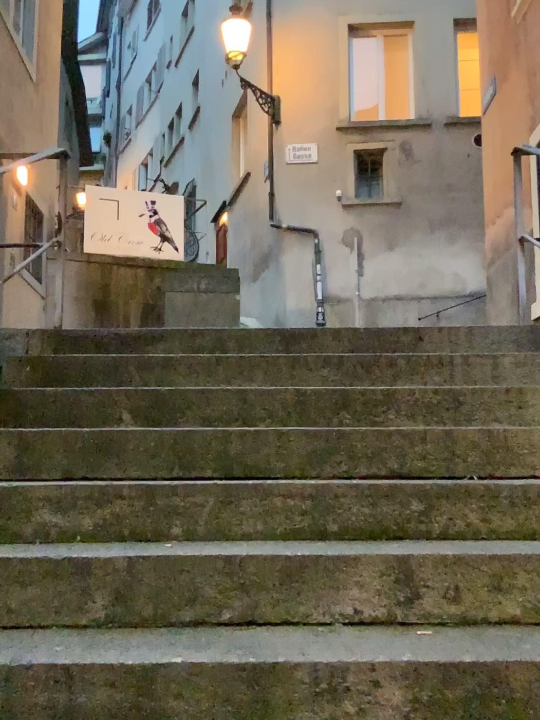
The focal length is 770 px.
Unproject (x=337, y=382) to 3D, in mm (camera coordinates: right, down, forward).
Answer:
(270, 91, 3071)

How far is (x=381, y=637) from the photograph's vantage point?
5.34 feet

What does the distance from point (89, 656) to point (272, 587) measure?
1.55 ft

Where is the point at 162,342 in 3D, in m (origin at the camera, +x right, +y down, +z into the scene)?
(-0.50, -0.08, 3.59)

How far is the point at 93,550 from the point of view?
188cm

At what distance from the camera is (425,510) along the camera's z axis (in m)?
2.12

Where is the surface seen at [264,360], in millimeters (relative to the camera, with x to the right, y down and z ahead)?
(-22, 4, 3350)

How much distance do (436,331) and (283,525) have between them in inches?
62.7

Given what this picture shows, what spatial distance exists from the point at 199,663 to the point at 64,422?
1.43 m

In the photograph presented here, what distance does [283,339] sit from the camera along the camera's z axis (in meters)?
3.66

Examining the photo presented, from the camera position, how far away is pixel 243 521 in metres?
2.09

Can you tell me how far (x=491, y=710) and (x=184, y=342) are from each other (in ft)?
7.91

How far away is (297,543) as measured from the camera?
1.96 m

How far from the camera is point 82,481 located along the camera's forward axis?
234cm

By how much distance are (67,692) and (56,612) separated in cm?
34

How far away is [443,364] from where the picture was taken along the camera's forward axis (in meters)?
3.18

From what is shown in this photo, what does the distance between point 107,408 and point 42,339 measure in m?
0.96

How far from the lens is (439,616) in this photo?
178 cm
